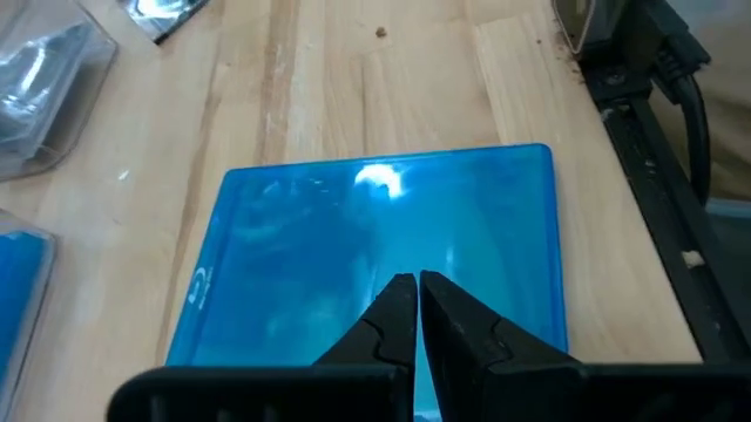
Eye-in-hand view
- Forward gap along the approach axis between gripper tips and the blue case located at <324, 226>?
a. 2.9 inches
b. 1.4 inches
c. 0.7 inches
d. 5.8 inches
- a. 2.9 inches
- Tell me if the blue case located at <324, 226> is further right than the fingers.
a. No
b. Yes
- a. No
